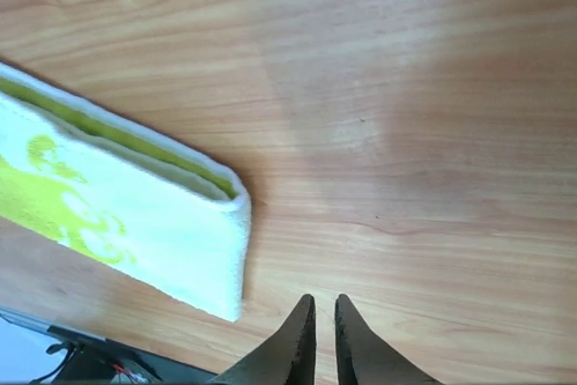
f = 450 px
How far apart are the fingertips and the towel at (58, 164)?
About 5.4 inches.

